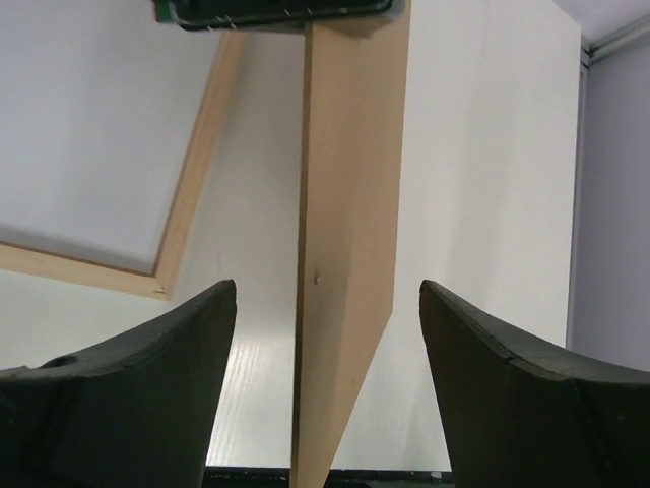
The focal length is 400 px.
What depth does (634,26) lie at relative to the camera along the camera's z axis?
26.13 inches

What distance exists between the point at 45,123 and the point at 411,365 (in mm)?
394

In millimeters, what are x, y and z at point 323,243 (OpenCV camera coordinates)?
(-2, 1, 134)

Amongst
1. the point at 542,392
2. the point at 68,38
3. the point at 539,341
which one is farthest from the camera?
the point at 68,38

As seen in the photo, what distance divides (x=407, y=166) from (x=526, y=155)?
0.732ft

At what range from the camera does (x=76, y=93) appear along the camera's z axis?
30.3 cm

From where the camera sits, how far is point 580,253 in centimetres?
65.4

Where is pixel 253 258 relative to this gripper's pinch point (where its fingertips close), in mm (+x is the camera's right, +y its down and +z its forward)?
(-66, -1, 207)

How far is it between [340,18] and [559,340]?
0.59 metres

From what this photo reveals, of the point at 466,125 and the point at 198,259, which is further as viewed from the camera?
the point at 466,125

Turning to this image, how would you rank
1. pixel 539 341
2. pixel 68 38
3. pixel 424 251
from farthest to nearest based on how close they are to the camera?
1. pixel 424 251
2. pixel 68 38
3. pixel 539 341

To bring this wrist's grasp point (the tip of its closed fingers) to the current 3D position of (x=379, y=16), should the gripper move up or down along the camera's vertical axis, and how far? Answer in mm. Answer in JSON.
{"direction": "up", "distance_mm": 70}

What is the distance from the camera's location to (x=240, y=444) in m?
0.34

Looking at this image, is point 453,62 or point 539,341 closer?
point 539,341

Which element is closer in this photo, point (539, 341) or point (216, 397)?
point (539, 341)

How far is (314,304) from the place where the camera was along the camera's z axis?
0.13 metres

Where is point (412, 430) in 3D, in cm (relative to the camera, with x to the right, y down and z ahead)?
(9.0, 20.2, 42.0)

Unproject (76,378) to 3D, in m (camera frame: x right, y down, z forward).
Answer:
(-0.040, 0.022, 0.063)

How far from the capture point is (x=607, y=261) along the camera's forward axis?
0.61 meters

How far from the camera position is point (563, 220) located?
1.936ft

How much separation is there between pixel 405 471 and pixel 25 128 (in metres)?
0.46

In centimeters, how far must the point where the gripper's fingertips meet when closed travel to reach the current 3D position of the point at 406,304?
30.1

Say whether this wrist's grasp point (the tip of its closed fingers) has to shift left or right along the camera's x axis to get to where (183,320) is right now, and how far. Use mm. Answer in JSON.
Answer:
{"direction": "left", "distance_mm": 36}

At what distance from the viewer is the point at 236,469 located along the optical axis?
1.093 ft

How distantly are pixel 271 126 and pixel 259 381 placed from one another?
0.23 metres

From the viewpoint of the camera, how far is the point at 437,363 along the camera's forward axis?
0.417 ft

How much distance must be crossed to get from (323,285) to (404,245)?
12.37 inches
